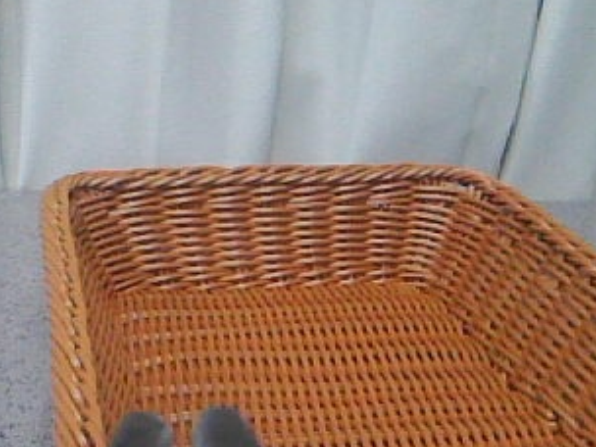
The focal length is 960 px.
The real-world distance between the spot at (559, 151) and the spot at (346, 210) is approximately 25 centimeters.
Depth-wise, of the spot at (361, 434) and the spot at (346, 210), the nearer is the spot at (361, 434).
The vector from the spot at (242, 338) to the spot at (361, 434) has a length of 8 centimeters.
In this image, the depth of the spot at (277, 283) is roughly 51 centimeters.
